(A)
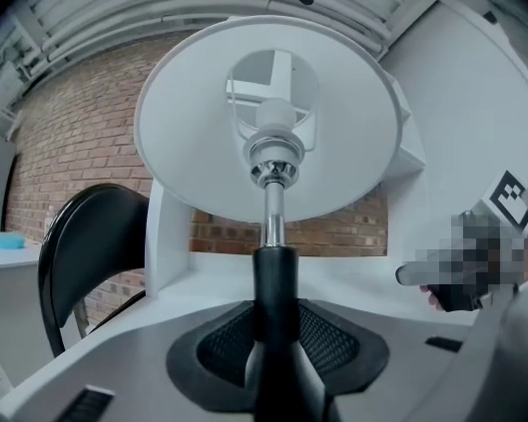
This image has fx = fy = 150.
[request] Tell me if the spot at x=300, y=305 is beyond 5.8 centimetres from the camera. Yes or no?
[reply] yes
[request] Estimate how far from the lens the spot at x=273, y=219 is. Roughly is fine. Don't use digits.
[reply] eleven centimetres
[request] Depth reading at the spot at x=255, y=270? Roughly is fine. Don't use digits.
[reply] ten centimetres
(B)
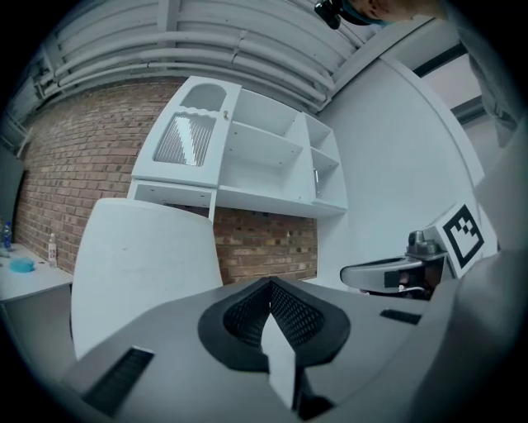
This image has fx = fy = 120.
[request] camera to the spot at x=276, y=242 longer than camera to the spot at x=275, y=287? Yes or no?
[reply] yes
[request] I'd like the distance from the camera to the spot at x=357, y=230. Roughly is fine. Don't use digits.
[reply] eighty-five centimetres
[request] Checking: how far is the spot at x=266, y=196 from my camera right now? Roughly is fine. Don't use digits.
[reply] forty-six centimetres
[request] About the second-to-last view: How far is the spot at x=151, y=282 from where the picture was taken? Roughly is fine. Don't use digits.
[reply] twenty-six centimetres
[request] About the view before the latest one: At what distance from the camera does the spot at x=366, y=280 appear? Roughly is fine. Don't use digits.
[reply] forty-eight centimetres
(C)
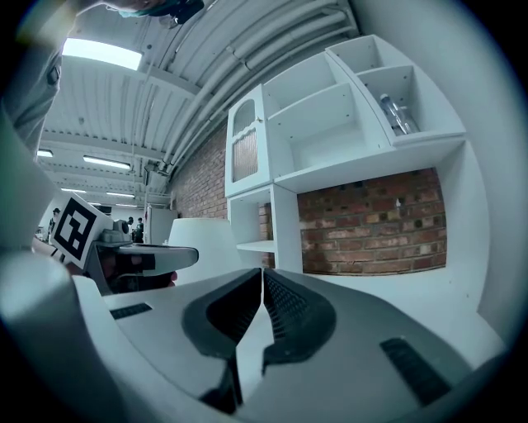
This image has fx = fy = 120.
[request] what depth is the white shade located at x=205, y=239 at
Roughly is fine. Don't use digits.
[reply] twenty-three centimetres
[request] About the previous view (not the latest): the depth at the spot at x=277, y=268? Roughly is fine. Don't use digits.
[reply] seventy-four centimetres
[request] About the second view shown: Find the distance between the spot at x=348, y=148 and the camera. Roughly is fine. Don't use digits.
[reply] ninety-three centimetres
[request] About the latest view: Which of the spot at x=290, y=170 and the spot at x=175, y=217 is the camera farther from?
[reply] the spot at x=175, y=217
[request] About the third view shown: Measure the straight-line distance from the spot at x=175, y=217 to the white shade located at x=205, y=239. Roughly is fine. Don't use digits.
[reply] two hundred fifty-five centimetres
